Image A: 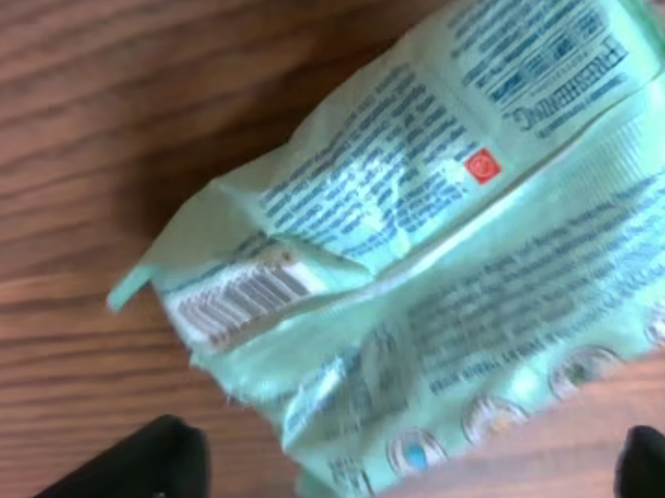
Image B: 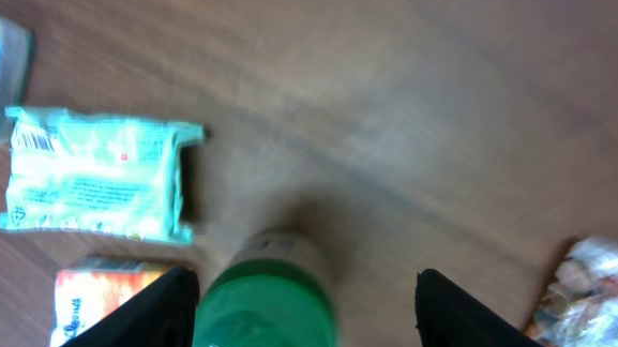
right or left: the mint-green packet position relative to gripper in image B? left
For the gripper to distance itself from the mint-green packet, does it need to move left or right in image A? left
